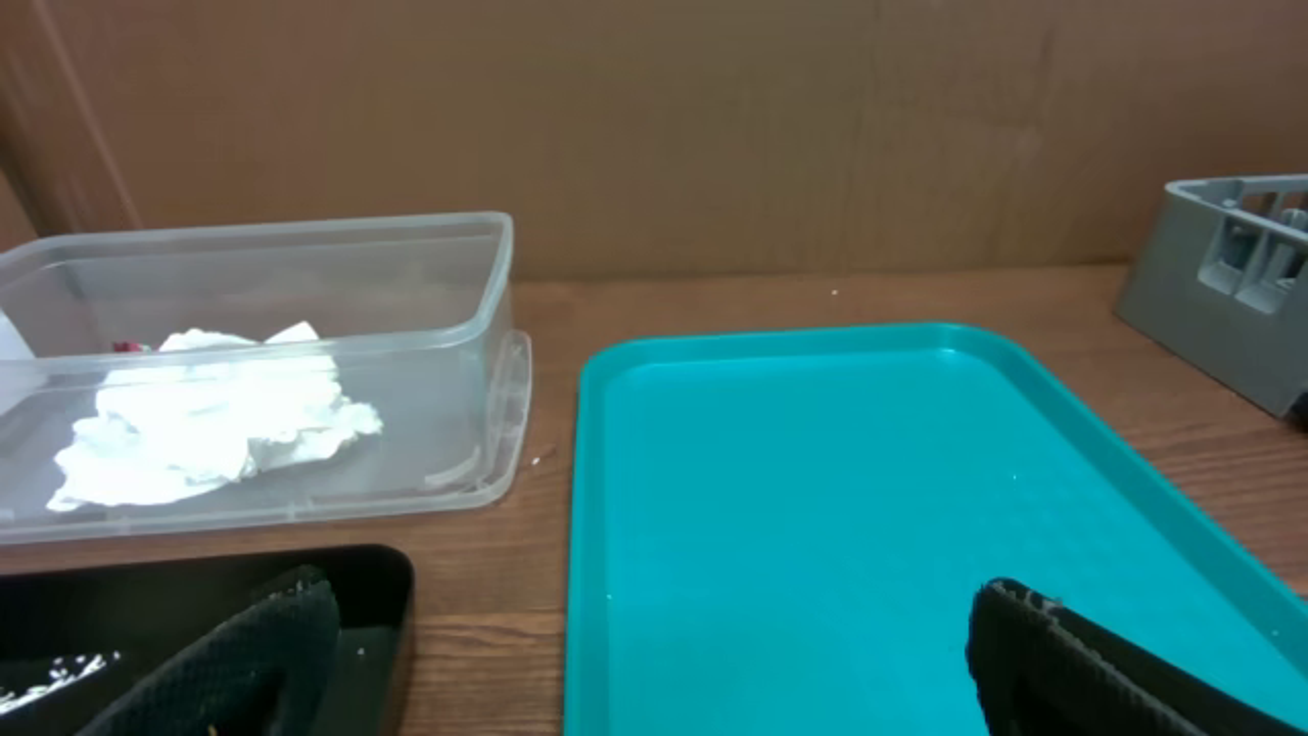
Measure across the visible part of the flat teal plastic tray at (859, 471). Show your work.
Actual span ≈ 30.4 cm
Edge pixels: (571, 529), (1219, 529)
Span in pixels = 1219 - 571 = 648 px
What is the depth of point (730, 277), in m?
0.61
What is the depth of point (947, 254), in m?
0.61
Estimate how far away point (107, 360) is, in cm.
29.5
